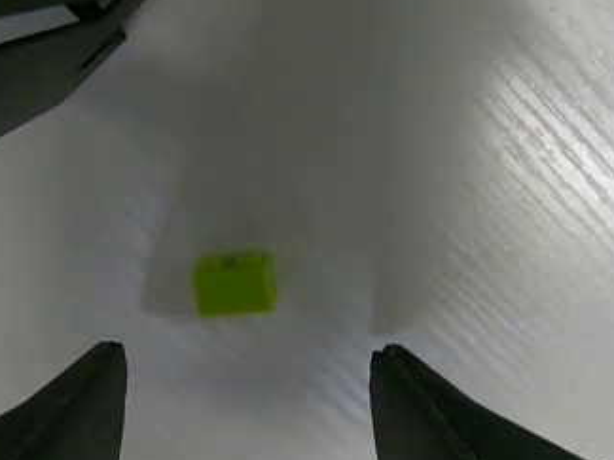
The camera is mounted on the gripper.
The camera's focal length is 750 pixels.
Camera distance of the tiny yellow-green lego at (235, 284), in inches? 6.1 inches
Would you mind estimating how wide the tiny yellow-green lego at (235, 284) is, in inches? 0.7 inches
